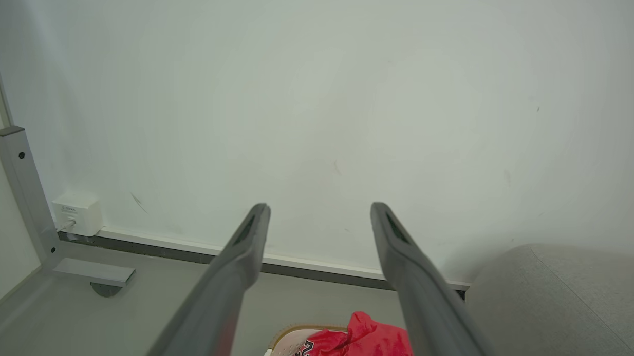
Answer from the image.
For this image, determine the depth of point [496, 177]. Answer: 62.5 cm
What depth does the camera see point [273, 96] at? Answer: 53.2 cm
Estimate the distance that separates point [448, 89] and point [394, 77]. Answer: 12.0 cm
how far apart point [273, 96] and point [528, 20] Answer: 52.2 cm
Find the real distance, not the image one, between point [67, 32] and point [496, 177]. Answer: 99.8 cm
